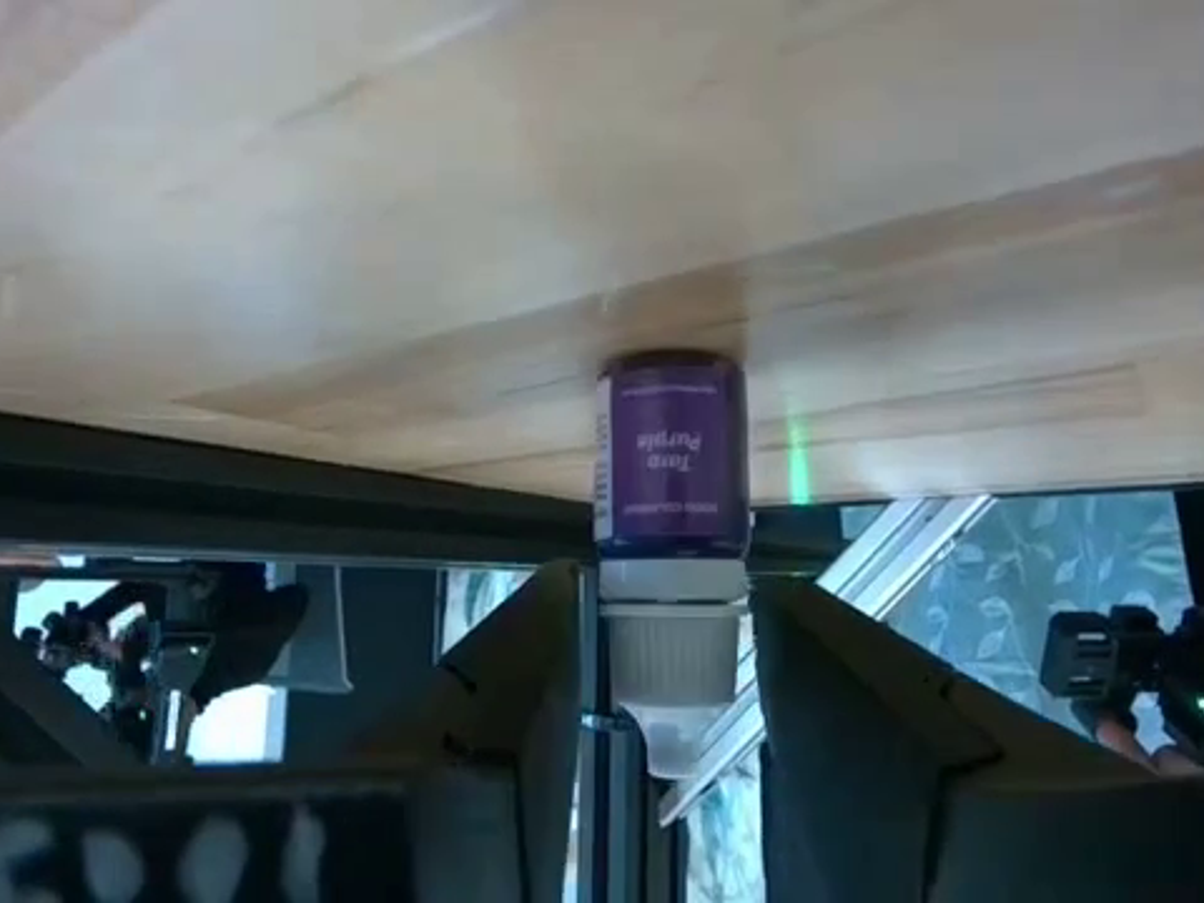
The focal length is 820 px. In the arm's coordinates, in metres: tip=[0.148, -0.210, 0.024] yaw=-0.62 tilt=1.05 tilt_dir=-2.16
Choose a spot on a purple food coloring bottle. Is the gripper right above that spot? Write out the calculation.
Purple food coloring bottle: pixel (670, 452)
Spot straight below the gripper: (664, 402)
Gap right in the picture: about -0.001 m
Gap up in the picture: about 0.020 m (measured parallel to the ground, though from here the point appears below the landing spot)
Picture right, in the arm's axes = (cos(yaw), sin(yaw)) = (cos(-0.62), sin(-0.62)) = (0.814, -0.581)
Picture up, in the arm's axes = (-sin(yaw), cos(yaw)) = (0.581, 0.814)
Move = gap right * picture right + gap up * picture up = -0.001 * (0.814, -0.581) + 0.020 * (0.581, 0.814) = (0.011, 0.017) m
Target = tip + move = (0.148, -0.210) + (0.011, 0.017) = (0.159, -0.193) m
Distance to move = sqrt(0.011^2 + 0.017^2) = 0.02025 m
Lined up (within 0.02 m)? 0.02025 >= 0.02, so no
